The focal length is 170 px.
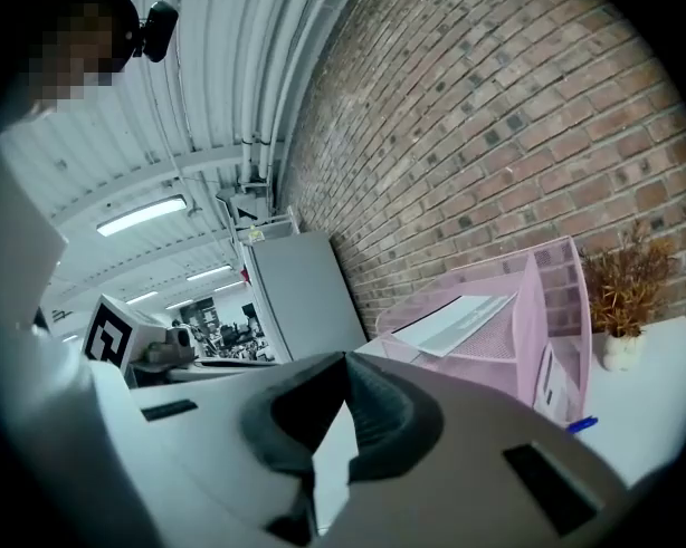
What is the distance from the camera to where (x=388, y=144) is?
1.834 feet

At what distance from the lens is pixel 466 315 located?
0.236 metres

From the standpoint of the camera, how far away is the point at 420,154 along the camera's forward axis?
18.62 inches

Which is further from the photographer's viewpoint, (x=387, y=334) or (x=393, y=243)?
(x=393, y=243)

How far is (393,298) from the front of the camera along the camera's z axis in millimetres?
837

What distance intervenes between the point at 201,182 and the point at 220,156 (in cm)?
63.7

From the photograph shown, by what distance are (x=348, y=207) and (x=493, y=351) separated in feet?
3.048

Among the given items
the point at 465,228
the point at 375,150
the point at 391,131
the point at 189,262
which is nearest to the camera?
the point at 465,228

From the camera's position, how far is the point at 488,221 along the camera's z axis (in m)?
0.376

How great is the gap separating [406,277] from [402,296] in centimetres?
10.7

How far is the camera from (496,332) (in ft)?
0.503

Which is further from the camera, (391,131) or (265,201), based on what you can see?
(265,201)

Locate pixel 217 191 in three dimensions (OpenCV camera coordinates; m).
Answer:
(-1.754, -1.142, 1.892)

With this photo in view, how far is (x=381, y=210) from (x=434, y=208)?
25.9cm

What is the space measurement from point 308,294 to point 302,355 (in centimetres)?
35.4

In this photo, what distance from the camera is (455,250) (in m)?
0.497

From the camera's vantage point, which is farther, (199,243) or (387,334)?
(199,243)

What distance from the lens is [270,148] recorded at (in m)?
1.254

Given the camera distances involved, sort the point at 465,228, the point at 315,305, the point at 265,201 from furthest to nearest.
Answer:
1. the point at 265,201
2. the point at 315,305
3. the point at 465,228

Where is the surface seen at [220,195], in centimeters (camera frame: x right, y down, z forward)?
(-156.7, -99.2, 176.8)

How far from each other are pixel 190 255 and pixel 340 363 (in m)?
4.310

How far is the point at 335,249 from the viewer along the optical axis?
1.202 m

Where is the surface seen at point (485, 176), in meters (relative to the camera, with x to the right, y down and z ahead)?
(0.391, -0.267, 0.339)
